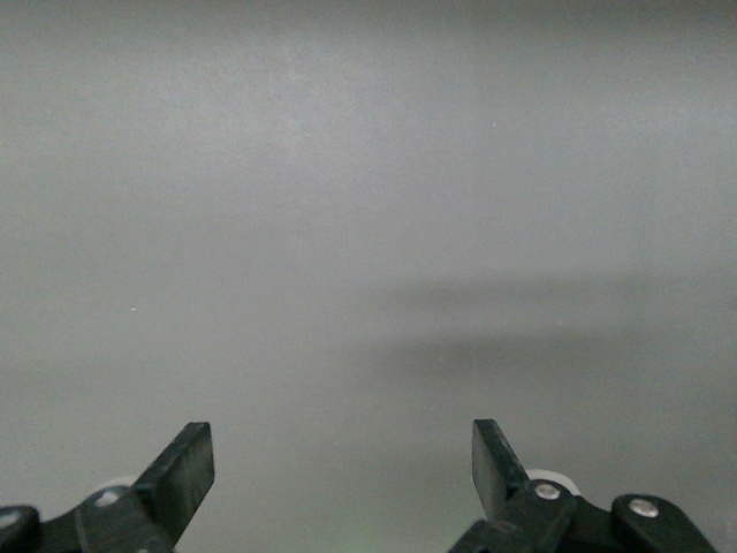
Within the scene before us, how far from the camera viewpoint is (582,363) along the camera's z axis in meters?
0.576

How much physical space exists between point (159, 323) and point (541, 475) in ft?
1.724

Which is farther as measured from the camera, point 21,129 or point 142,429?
point 142,429

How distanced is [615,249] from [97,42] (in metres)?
0.658

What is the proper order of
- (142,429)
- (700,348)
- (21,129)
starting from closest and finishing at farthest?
(21,129) < (700,348) < (142,429)

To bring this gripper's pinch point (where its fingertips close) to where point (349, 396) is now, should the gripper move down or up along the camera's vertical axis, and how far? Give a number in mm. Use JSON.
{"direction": "down", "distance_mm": 91}

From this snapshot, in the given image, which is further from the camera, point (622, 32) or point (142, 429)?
point (142, 429)

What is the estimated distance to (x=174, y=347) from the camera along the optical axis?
23.04 inches

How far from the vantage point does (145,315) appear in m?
0.577

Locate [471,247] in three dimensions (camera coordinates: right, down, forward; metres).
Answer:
(0.122, -0.042, 0.548)

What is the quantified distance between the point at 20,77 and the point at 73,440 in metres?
0.471

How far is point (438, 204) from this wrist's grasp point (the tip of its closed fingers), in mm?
414

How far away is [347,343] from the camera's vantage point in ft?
1.896

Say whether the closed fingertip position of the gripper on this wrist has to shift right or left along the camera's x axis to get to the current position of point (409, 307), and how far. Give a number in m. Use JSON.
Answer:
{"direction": "right", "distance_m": 0.057}

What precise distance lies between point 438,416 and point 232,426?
0.921ft

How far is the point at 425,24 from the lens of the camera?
49.6 centimetres

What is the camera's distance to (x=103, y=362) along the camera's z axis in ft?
1.942

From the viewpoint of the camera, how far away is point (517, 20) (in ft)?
1.617

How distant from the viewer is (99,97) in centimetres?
52.1

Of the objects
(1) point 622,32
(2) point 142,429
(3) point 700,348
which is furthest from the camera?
(2) point 142,429

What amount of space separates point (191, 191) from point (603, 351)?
557 millimetres

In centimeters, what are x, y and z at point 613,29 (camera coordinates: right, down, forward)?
(26.8, -28.0, 49.2)

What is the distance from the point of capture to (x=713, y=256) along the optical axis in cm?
54.3

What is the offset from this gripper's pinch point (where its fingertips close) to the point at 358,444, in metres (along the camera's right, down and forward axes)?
(-0.008, 0.160, 0.444)

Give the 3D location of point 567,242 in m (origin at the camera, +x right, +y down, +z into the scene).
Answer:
(0.238, -0.048, 0.543)

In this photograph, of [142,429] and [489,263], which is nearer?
[489,263]

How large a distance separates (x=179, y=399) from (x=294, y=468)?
0.604 ft
